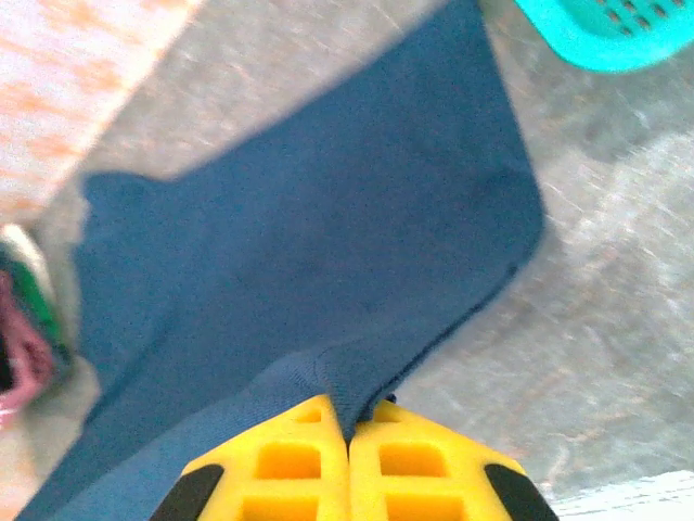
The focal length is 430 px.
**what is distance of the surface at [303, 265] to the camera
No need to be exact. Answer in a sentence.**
Judging by eye, the surface at [303, 265] is 15 inches from the camera.

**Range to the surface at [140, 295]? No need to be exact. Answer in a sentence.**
The surface at [140, 295] appears at a camera distance of 21 inches.

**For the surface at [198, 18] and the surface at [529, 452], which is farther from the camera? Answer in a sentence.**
Given the surface at [198, 18] and the surface at [529, 452], the farther one from the lens is the surface at [198, 18].

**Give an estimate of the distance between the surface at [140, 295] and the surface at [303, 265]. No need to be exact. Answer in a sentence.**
The real-world distance between the surface at [140, 295] and the surface at [303, 265] is approximately 10 inches.

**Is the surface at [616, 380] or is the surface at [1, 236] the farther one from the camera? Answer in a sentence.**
Of the pair the surface at [616, 380] and the surface at [1, 236], the one farther out is the surface at [1, 236].

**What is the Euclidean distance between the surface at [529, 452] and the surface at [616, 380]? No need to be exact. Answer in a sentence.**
The Euclidean distance from the surface at [529, 452] to the surface at [616, 380] measures 3 inches.

